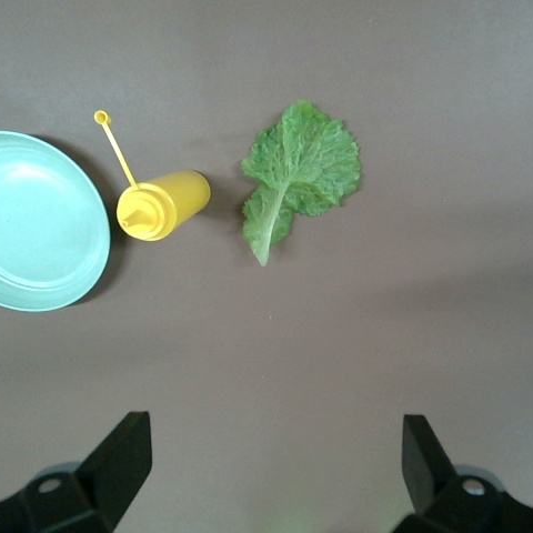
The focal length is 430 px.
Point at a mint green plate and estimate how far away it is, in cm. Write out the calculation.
Position in the image: (29, 213)
Edges: (30, 137), (30, 310)
Apparent span = 310 - 137 = 173 px
Physical span ≈ 19.4 cm
Distance = focal length × physical span / apparent span = 430 × 19.4 / 173 = 48.2 cm
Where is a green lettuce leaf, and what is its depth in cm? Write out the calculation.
Position in the image: (302, 160)
Edges: (243, 212), (347, 130)
Apparent span = √((347 - 243)² + (212 - 130)²) = 132 px
Physical span ≈ 14.0 cm
Distance = focal length × physical span / apparent span = 430 × 14.0 / 132 = 45.6 cm
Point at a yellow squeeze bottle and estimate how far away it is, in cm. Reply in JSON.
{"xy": [154, 205], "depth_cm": 33.5}
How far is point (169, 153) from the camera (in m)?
0.47
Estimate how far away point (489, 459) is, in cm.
58.3
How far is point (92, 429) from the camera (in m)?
0.57
